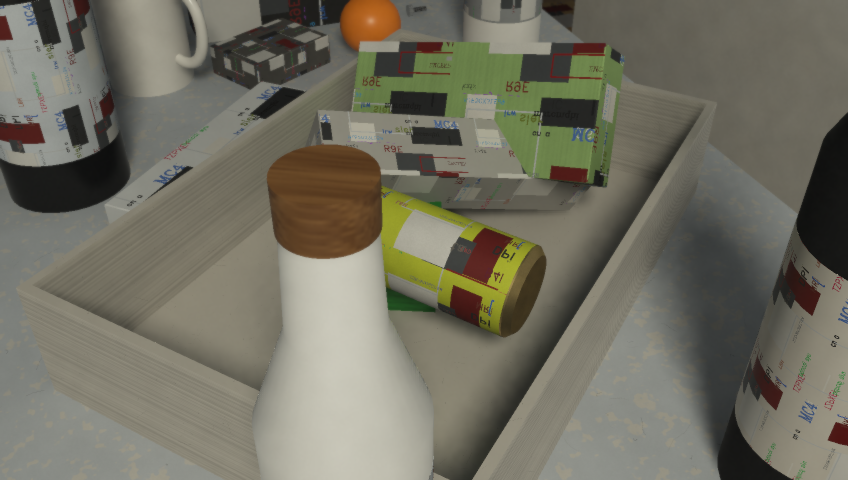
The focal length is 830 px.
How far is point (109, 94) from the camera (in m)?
0.601
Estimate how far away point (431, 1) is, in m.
0.936
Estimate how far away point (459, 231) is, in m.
0.442
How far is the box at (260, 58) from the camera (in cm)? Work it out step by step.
Actual span ≈ 10.6 cm
Edge pixels: (219, 75), (324, 34)
Span in pixels = √((324 - 219)² + (75 - 34)²) = 113 px
Distance = focal length × actual span / span in pixels = 830 × 10.6 / 113 = 77.9 cm
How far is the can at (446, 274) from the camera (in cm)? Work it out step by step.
Actual span ≈ 5.2 cm
Edge pixels: (434, 307), (468, 218)
Span in pixels = √((468 - 434)² + (307 - 218)²) = 95 px
Distance = focal length × actual span / span in pixels = 830 × 5.2 / 95 = 45.4 cm
